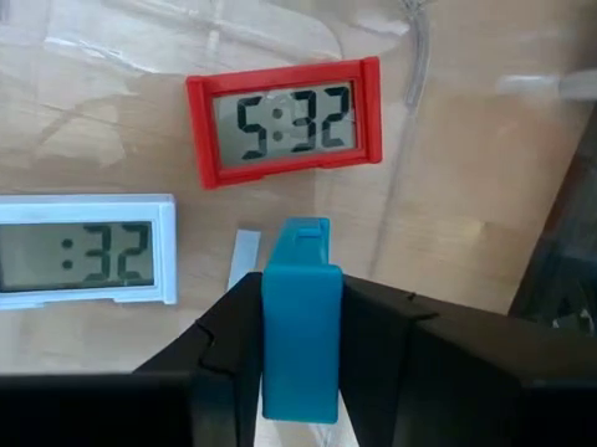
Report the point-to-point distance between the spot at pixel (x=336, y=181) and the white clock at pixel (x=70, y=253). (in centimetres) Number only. 9.7
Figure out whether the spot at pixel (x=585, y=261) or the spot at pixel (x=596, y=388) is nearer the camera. spot at pixel (x=596, y=388)
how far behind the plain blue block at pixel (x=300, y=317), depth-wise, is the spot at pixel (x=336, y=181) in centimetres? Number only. 7.5
